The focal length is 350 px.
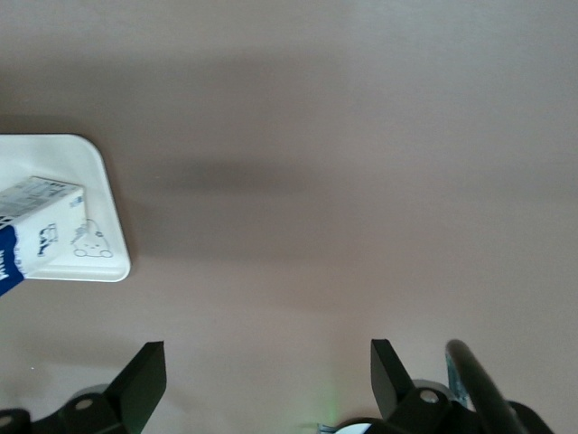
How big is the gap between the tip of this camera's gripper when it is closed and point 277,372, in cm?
46.4

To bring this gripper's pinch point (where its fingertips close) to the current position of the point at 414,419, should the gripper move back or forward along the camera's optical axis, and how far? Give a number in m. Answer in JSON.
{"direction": "back", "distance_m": 0.071}

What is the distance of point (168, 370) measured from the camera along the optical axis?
2.005 feet

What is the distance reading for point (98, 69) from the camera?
1.268 ft

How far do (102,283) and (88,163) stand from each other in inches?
7.86

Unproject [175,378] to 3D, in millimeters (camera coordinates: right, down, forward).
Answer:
(-206, 285, 620)

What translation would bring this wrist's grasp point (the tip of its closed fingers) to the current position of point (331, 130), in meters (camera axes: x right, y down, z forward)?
(0.057, -0.158, 0.229)

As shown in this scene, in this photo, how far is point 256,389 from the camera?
610 mm

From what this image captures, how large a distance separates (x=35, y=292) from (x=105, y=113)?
0.34 m

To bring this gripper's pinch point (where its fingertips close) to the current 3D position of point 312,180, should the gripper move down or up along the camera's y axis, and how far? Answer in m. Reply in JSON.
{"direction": "up", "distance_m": 0.106}

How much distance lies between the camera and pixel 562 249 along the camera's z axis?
0.43 m

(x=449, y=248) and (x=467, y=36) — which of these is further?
(x=449, y=248)

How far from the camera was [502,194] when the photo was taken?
0.41 m

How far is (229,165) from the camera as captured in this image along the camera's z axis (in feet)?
1.39

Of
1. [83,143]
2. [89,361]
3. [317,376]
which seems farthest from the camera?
[89,361]

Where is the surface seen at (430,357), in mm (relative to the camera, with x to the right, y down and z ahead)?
(214, 214, 534)

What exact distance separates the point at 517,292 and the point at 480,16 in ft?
1.13

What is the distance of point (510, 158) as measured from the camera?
38.6cm

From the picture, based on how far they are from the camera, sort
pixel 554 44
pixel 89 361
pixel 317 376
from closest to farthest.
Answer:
pixel 554 44 → pixel 317 376 → pixel 89 361

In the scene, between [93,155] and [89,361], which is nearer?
[93,155]

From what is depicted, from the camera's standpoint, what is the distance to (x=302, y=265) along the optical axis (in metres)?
0.48

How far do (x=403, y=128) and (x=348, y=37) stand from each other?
11.2 centimetres

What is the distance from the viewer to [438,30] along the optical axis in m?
0.34

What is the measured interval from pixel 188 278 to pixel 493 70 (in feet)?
1.49

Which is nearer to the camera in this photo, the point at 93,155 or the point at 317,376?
the point at 93,155

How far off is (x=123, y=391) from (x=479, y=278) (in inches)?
18.19

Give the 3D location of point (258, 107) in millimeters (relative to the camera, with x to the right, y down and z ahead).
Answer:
(-36, -124, 388)
